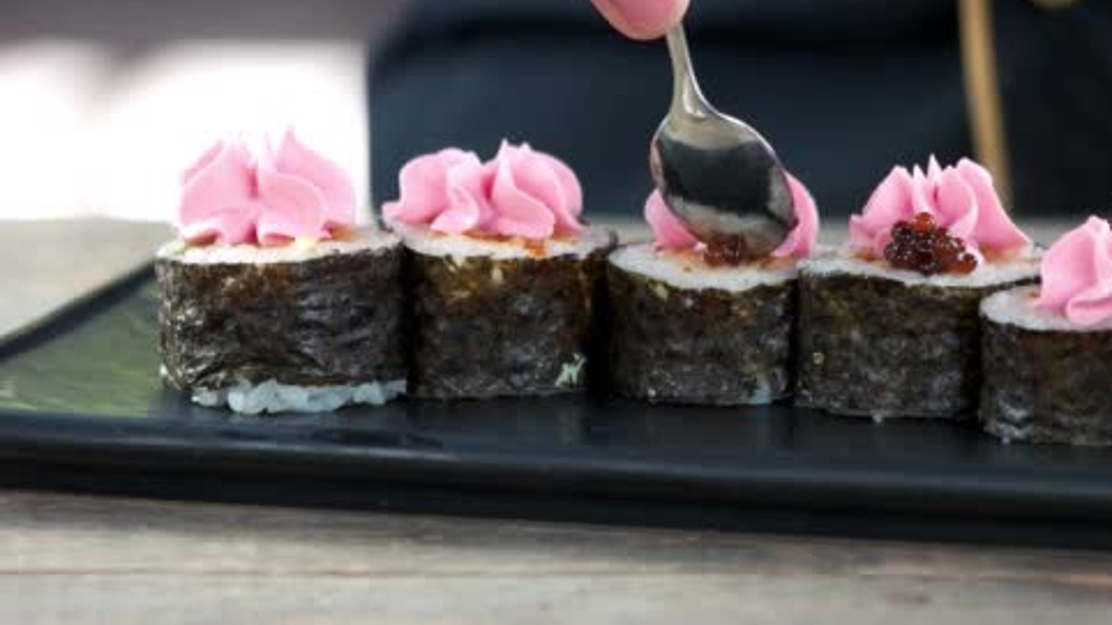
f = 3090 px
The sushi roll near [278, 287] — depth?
About 54.3cm.
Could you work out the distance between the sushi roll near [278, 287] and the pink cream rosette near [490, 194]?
About 4.6cm.
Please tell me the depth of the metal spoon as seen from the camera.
About 54.8cm.
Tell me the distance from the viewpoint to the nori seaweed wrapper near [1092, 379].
About 51.6cm.
